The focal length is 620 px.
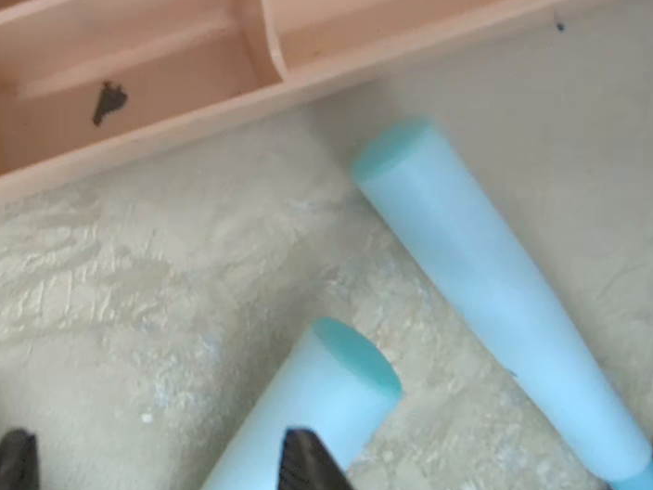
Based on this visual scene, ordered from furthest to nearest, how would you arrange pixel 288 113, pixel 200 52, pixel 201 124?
pixel 288 113
pixel 200 52
pixel 201 124

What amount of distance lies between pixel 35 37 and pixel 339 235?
10.8 centimetres

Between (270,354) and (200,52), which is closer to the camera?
(200,52)

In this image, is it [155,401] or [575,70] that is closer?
[155,401]

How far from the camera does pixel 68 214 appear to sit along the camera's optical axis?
186 mm

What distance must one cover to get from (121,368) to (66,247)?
39 mm

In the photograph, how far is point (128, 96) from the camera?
17.1 centimetres

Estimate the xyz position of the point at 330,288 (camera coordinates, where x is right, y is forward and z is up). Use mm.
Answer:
(-1, 203, -11)

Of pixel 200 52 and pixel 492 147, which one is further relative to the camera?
pixel 492 147

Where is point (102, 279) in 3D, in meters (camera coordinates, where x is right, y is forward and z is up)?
(-0.069, 0.189, -0.011)

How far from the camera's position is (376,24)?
0.166m

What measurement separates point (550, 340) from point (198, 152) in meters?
0.106

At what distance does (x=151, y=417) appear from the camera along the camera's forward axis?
0.634 feet

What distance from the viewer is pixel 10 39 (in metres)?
0.127

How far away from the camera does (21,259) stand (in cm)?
18.3

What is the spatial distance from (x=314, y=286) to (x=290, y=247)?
13 mm

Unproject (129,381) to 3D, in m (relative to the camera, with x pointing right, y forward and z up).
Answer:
(-0.061, 0.191, -0.039)

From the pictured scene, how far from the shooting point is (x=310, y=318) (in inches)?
7.95

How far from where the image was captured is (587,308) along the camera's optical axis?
8.59 inches

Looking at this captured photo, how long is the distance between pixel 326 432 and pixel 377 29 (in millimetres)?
93

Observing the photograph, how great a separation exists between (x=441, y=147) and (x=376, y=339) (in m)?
0.061

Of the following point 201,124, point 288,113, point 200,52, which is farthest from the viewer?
point 288,113

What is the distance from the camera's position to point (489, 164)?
21.2 cm
